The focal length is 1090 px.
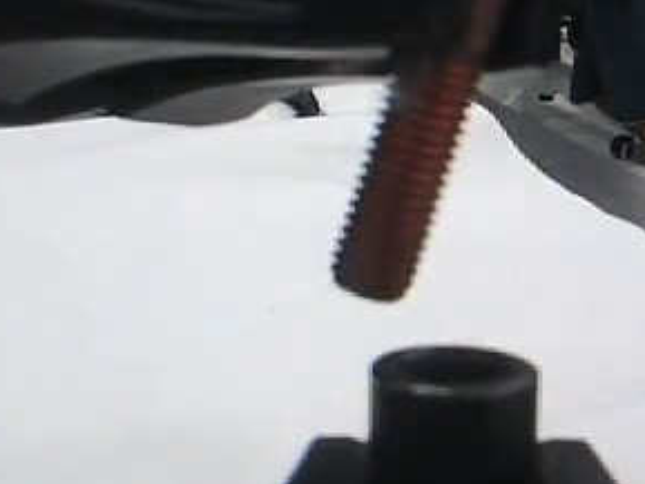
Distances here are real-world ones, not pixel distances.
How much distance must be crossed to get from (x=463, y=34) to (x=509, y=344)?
387mm

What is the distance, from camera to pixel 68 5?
4.94 inches

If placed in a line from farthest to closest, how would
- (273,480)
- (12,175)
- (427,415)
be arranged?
1. (12,175)
2. (273,480)
3. (427,415)

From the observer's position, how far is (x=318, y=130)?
71.8 centimetres

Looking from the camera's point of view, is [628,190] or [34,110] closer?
[34,110]

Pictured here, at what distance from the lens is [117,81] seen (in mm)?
156

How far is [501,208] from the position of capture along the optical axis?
0.618 meters

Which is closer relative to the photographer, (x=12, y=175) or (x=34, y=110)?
(x=34, y=110)

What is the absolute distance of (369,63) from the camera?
4.76 inches

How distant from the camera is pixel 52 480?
397 millimetres

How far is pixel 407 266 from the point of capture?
11.8cm

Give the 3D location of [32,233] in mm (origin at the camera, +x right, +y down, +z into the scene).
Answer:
(-145, -5, 576)

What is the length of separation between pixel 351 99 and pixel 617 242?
0.852ft

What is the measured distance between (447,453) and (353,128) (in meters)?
0.624

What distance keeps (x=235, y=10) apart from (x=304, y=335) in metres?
0.376

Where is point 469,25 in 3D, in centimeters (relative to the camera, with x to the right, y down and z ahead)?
(1.5, -2.2, 10.9)

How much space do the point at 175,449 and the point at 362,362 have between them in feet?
0.305

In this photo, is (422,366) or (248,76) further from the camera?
(248,76)

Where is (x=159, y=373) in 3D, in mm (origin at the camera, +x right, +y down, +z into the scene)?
(-66, 54, 459)

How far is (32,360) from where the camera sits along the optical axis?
467mm

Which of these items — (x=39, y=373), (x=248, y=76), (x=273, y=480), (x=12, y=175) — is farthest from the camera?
(x=12, y=175)

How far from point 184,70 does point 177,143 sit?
1.805ft

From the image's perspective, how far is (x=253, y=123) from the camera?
73.3cm
